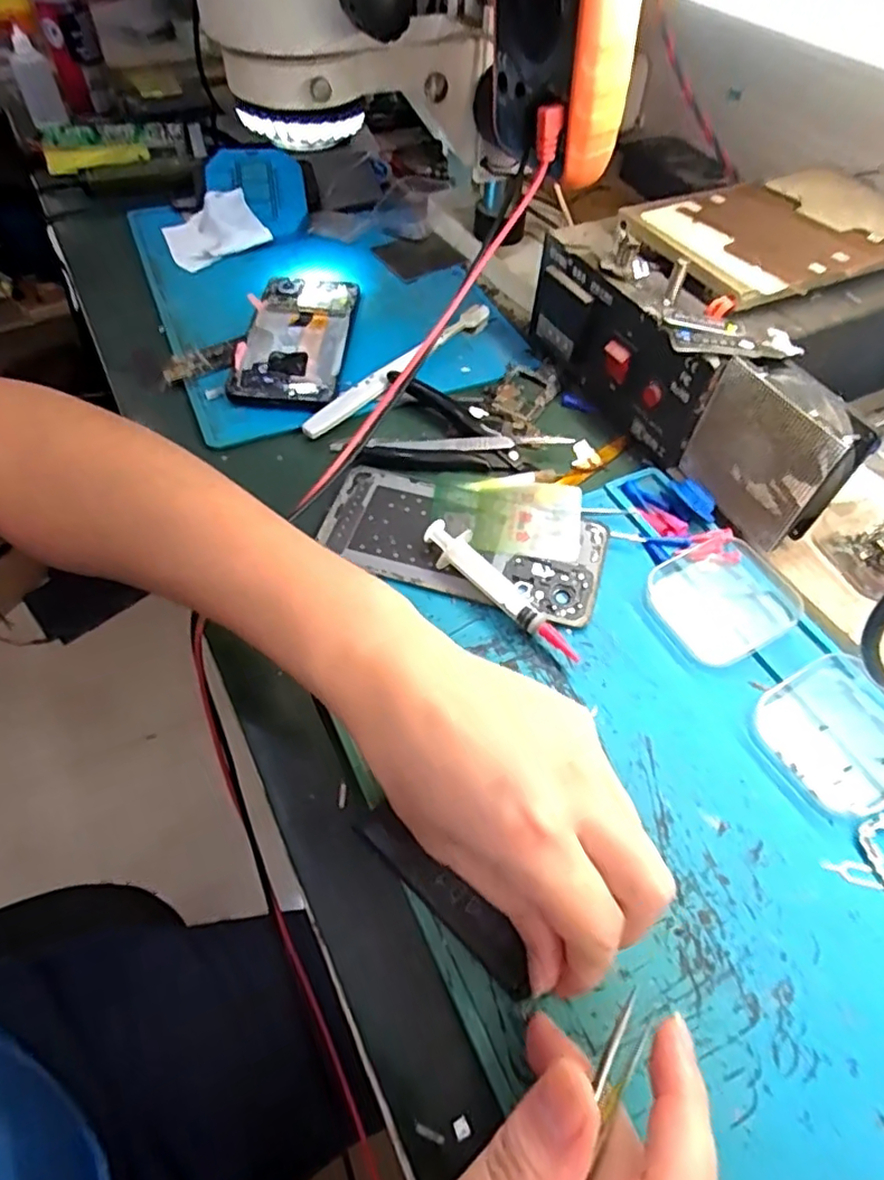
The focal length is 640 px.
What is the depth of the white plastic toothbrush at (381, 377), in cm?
45.8
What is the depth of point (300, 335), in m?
0.468
